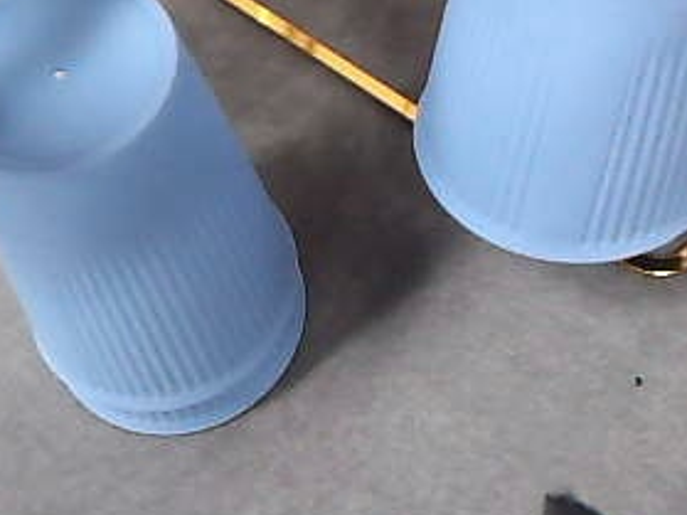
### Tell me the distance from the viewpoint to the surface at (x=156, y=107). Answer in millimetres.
231 mm

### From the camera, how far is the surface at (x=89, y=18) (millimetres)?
231 mm

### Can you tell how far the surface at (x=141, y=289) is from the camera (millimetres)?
267 mm

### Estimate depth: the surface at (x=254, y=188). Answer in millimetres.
298 mm

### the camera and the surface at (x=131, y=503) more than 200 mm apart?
Yes

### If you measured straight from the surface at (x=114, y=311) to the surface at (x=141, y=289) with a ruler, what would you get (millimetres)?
10 mm

